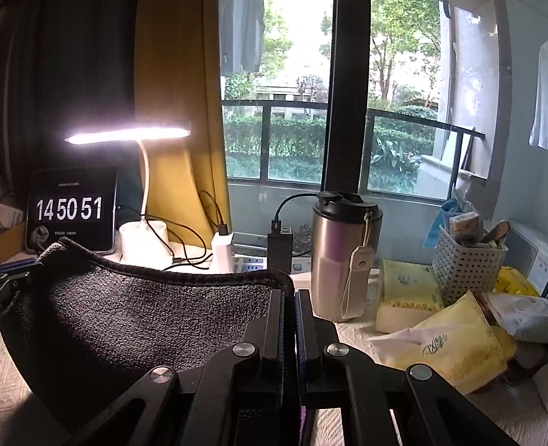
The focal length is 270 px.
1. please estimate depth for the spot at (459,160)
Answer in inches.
Approximately 68.7 inches.
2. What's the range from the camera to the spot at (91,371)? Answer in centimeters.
The spot at (91,371) sits about 12.3 centimeters away.
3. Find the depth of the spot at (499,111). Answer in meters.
1.345 meters from the camera.
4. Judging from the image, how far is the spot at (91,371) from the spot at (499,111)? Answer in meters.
About 2.371 meters.
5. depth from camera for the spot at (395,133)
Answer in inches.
Somewhere near 75.9 inches.
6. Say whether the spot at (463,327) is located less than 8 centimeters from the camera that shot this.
No
